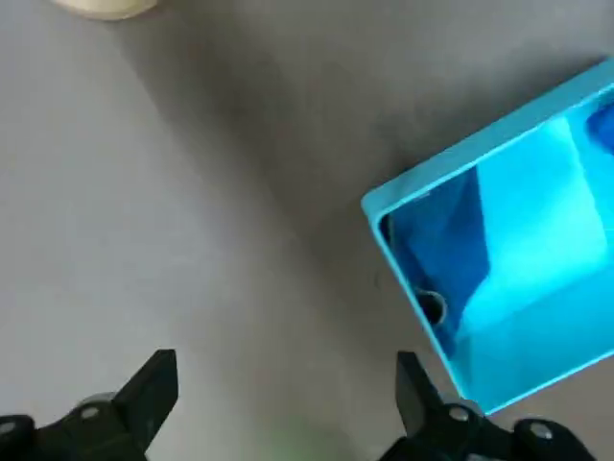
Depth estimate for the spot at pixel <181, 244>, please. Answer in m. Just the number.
0.396
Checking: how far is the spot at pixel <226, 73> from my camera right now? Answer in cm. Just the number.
35.2
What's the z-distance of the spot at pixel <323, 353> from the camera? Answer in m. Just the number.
0.447
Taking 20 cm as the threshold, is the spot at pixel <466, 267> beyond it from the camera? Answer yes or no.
Yes
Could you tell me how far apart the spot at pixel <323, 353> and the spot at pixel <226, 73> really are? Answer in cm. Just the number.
32.5
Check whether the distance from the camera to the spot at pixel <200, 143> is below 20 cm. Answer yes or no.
No
